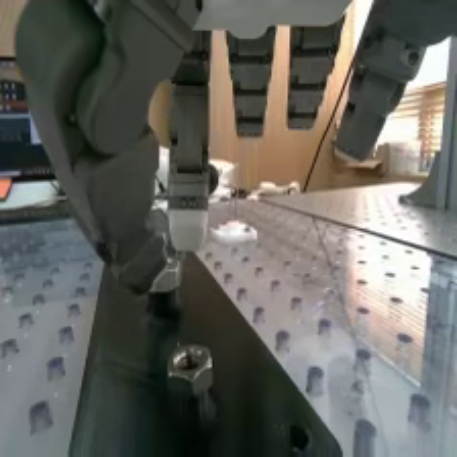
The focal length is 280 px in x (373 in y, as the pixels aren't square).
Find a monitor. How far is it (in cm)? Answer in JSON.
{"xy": [23, 154], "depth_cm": 95.0}
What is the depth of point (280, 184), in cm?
304.7
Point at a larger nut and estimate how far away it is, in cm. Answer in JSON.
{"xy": [188, 368], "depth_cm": 8.4}
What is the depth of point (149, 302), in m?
0.144
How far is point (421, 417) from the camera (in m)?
0.089
